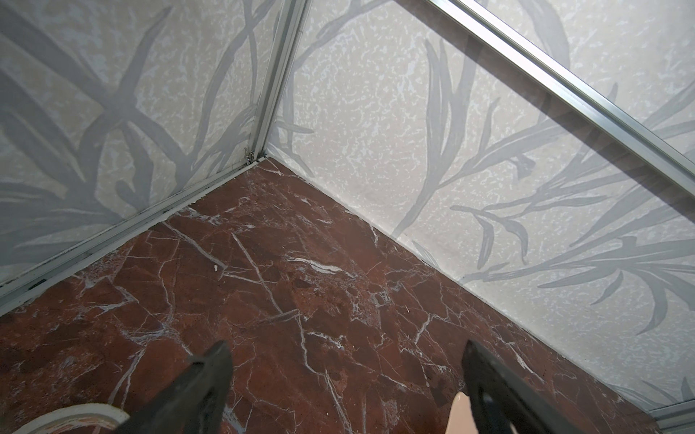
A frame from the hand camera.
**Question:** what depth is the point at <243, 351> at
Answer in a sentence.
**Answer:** The point at <243, 351> is at a depth of 27.8 centimetres.

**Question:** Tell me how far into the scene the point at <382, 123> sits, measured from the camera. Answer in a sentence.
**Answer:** The scene depth at the point at <382, 123> is 50.2 centimetres.

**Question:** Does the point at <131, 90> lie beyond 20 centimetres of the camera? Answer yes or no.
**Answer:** Yes.

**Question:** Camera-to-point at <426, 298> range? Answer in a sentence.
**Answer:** The scene depth at the point at <426, 298> is 49.0 centimetres.

